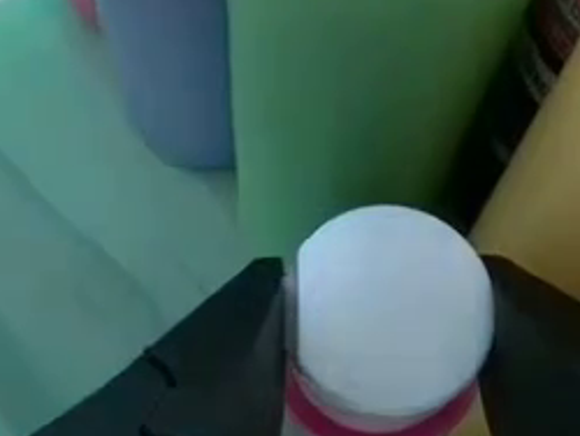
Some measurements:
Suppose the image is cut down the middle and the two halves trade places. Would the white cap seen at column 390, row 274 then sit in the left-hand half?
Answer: yes
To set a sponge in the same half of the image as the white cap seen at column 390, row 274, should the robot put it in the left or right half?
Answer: right
